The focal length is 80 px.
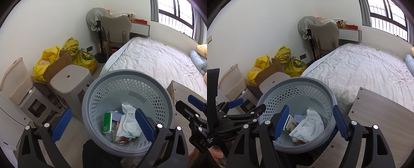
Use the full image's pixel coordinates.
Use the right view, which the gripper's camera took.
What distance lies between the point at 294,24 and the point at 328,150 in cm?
162.8

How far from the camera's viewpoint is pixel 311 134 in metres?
0.293

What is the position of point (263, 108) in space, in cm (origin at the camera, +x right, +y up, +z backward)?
(-10.2, -4.3, -14.5)

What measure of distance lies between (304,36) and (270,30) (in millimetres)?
617

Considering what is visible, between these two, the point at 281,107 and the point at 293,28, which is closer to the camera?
the point at 281,107

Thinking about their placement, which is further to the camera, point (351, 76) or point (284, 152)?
point (351, 76)

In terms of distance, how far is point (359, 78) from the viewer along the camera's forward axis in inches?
16.88

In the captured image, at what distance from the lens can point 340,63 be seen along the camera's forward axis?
0.581 metres

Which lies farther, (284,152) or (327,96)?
(327,96)

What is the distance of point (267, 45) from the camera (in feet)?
3.021

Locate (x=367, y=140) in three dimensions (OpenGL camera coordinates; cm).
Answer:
(6.3, -5.8, -5.7)

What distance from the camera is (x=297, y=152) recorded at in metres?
0.129

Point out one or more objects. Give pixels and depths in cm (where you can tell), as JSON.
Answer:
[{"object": "tissue", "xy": [310, 124], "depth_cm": 33.0}, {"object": "printed box", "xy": [291, 124], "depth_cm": 33.8}, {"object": "wooden board", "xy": [381, 109]}]

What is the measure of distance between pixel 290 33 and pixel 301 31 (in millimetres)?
218

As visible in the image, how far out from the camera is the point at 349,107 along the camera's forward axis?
0.361 m

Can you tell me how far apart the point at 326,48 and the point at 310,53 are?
1.891ft

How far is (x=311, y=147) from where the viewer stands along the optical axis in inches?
5.27

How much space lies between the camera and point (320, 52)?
127.9 centimetres
